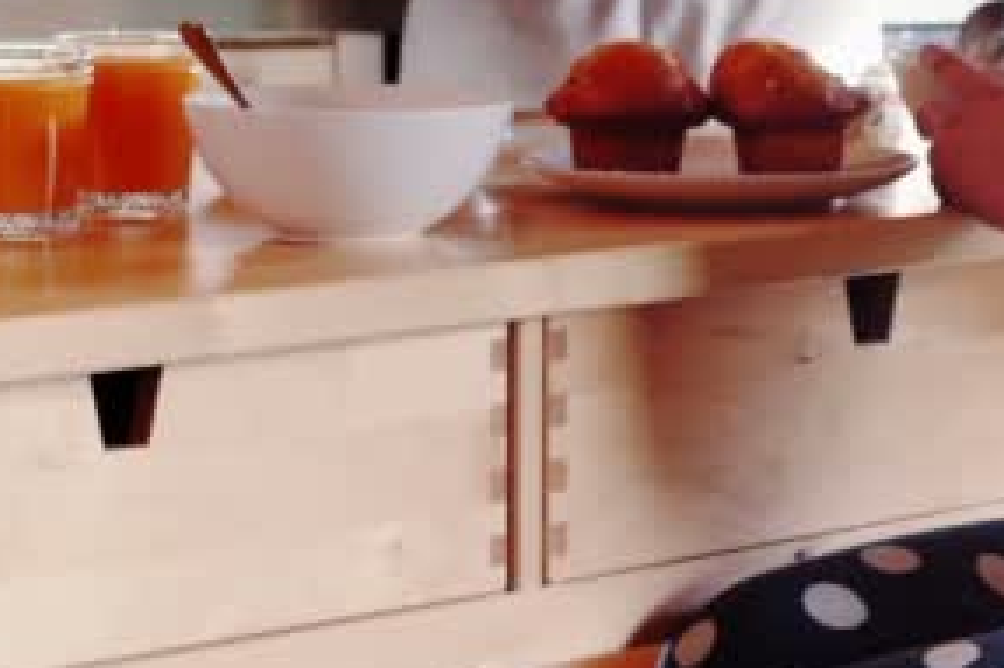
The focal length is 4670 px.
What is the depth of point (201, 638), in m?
2.56
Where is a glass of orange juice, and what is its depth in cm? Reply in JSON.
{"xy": [15, 138], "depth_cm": 261.9}
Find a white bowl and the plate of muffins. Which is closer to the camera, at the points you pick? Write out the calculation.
White bowl: at (348, 155), depth ≈ 262.6 cm
Plate of muffins: at (711, 169), depth ≈ 289.5 cm
Compare the depths: 262.6 < 289.5
Closer: white bowl
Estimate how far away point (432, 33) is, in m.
3.66
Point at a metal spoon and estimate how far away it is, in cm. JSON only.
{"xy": [998, 12], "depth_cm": 308.7}
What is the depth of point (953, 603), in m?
2.76
